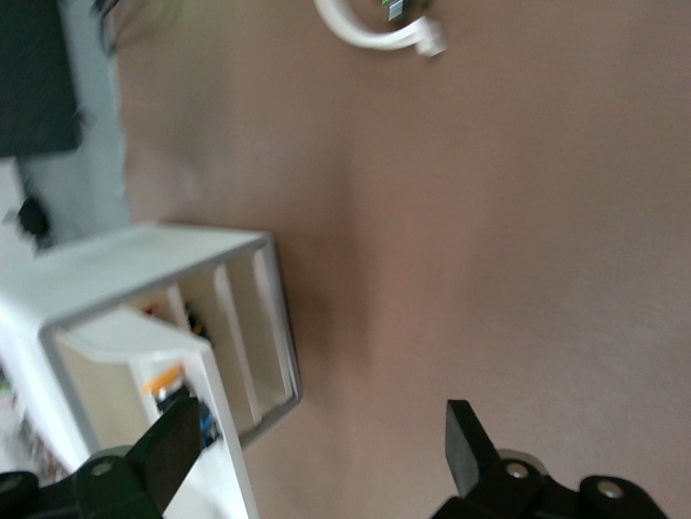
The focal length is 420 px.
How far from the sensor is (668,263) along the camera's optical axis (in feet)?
1.002

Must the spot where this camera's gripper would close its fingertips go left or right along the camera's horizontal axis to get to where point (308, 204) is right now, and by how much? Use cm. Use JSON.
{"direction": "left", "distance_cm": 4.0}

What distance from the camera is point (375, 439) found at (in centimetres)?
58.9

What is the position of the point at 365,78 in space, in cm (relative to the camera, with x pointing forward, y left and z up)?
(41.5, -1.6, 18.5)

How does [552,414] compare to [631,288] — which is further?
[552,414]

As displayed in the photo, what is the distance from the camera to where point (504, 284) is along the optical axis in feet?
1.287

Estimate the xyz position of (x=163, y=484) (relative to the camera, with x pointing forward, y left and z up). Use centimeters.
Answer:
(12.2, 5.5, -6.5)

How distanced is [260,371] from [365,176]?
0.372 m

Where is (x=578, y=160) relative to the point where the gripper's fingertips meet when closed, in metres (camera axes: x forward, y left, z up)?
(0.157, -0.188, 0.142)

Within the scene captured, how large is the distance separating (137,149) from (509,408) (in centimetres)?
73.1

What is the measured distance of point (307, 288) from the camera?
1.892 feet

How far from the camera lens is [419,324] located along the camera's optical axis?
47.2 cm

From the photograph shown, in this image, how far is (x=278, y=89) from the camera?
49.3 centimetres

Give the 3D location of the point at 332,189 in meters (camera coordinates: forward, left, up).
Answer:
(0.490, 0.020, 0.087)

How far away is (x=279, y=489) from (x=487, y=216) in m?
0.721

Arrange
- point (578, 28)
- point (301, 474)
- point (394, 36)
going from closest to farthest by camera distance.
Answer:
point (578, 28), point (394, 36), point (301, 474)

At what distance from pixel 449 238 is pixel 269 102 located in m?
0.278

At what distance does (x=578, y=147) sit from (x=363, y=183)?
0.698 feet

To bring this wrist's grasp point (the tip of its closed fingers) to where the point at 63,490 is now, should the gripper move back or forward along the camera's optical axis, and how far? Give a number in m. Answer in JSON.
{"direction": "back", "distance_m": 0.062}

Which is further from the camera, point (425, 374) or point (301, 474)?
point (301, 474)

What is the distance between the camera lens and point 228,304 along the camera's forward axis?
21.42 inches

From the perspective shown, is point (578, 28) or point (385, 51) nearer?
point (578, 28)

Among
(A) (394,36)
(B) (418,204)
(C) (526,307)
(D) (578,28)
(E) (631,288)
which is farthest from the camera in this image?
(B) (418,204)

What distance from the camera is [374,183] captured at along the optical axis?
44.9 centimetres

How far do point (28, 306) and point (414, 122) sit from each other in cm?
42.4

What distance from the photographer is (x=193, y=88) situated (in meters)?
0.595

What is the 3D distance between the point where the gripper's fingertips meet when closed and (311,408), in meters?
0.528
